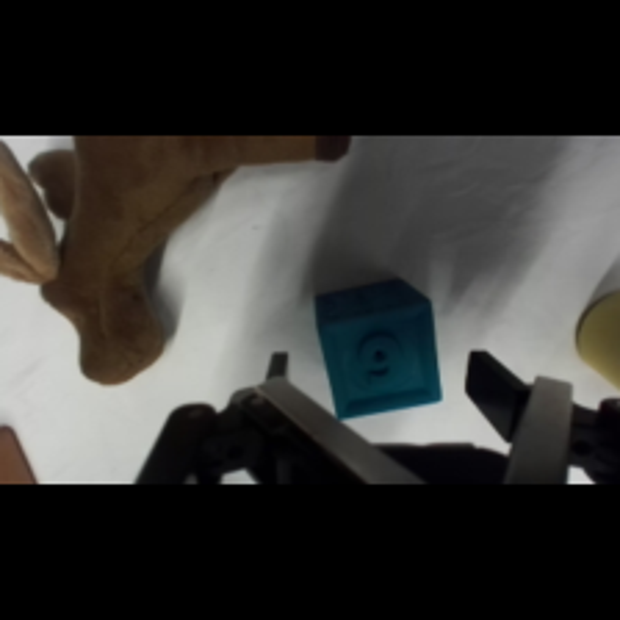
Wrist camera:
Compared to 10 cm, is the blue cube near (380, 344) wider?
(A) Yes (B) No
(B) No
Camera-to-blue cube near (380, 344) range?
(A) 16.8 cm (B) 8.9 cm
(A) 16.8 cm
